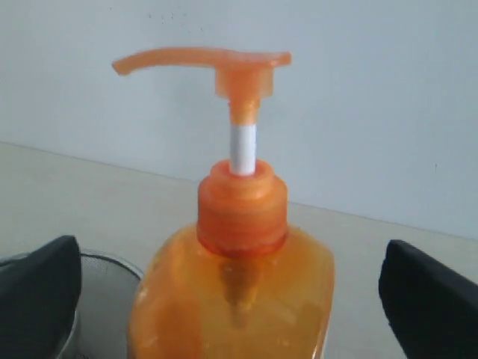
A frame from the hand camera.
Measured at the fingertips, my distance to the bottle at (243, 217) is 17 mm.
